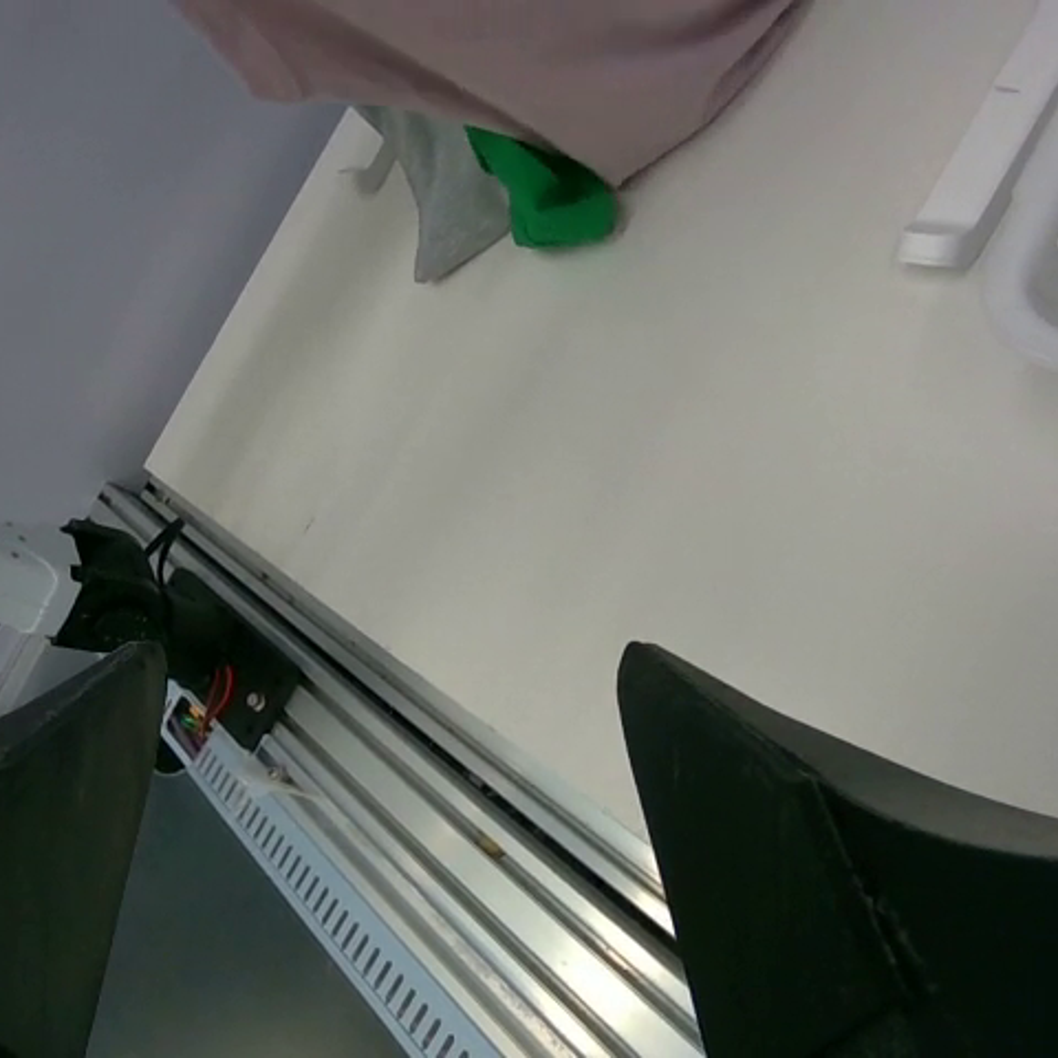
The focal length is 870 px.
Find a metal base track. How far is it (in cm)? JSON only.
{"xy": [488, 913], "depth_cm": 46.3}
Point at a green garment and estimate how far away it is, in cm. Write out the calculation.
Pixel: (560, 203)
Edge pixels: (518, 242), (549, 153)
Size in pixels = sqrt((549 - 518)**2 + (242 - 153)**2) = 94 px
Physical size ~ 6.1 cm
Depth = focal length * physical size / size in pixels = 870 * 6.1 / 94 = 56.5 cm
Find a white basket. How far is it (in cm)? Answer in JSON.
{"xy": [1041, 263], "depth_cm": 30.2}
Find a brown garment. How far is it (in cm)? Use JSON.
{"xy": [609, 82], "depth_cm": 50.6}
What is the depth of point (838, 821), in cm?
7.5
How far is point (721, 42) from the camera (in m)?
0.528
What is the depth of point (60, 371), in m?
0.837
